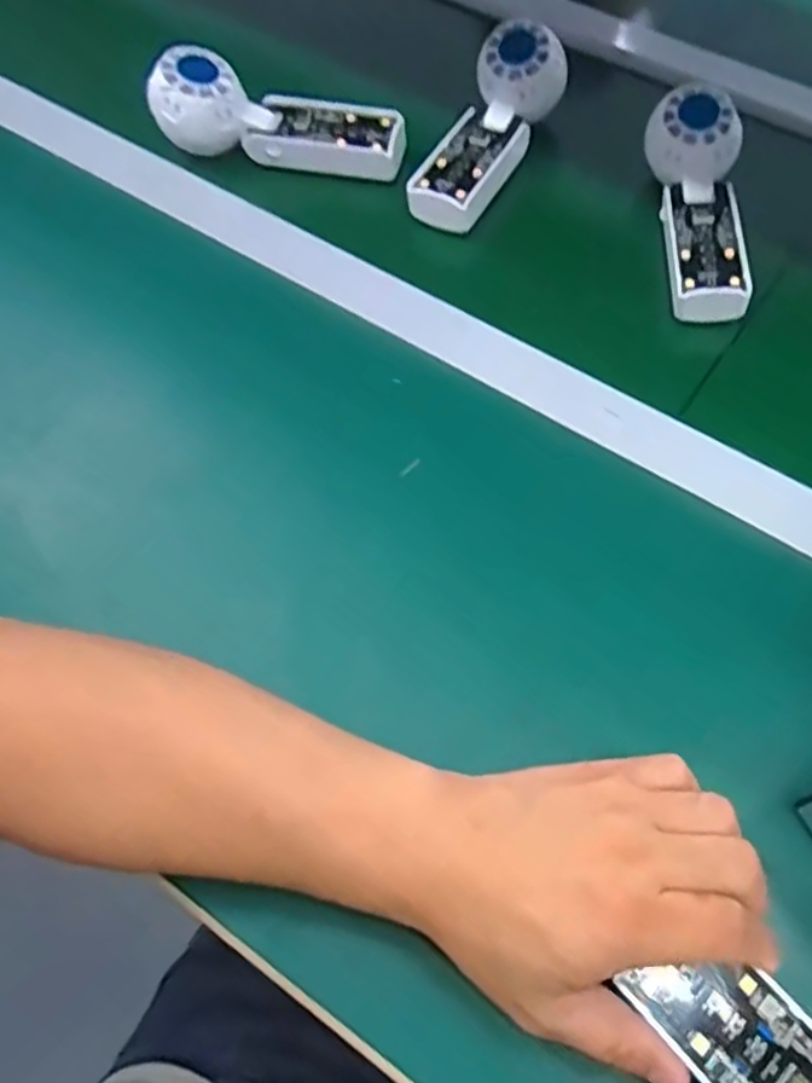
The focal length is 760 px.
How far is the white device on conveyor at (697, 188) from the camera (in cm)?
49.4
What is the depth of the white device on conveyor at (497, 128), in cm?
52.7
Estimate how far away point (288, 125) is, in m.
0.505
